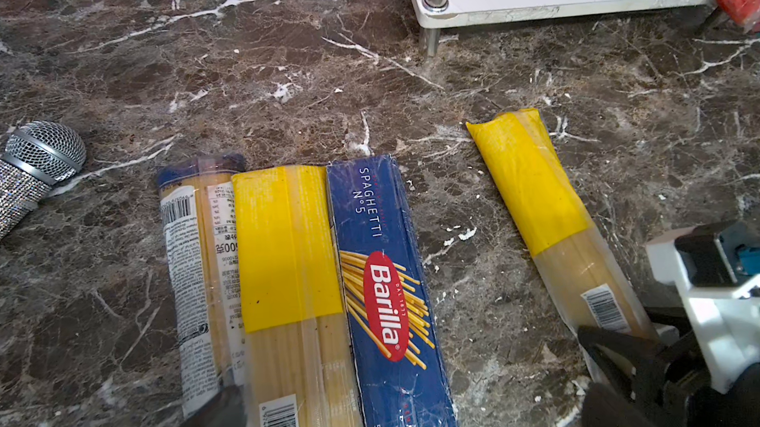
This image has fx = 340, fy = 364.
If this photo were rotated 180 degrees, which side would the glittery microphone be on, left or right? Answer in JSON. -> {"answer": "right"}
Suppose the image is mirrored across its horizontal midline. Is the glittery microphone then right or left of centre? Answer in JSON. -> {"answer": "left"}
